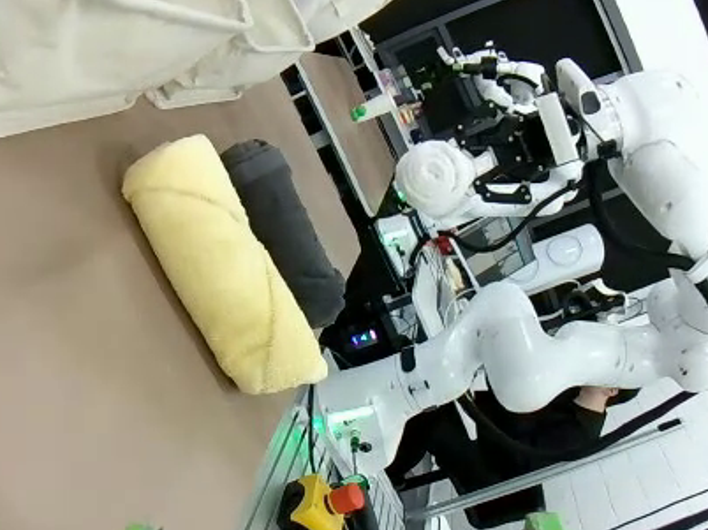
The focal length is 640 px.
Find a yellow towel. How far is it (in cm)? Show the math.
Pixel: (224, 277)
Endpoints: (157, 148), (285, 388)
Apparent span = √((285 - 157)² + (388 - 148)²) = 272 px
Real span ≈ 21.0 cm
Distance from the camera = focal length × real span / apparent span = 640 × 21.0 / 272 = 49.4 cm
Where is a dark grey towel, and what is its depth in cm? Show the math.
Pixel: (256, 164)
Endpoints: (244, 142), (330, 322)
Apparent span = √((330 - 244)² + (322 - 142)²) = 199 px
Real span ≈ 20.7 cm
Distance from the camera = focal length × real span / apparent span = 640 × 20.7 / 199 = 66.6 cm
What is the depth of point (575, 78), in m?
0.659
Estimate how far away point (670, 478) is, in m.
2.933
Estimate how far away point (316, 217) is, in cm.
92.7
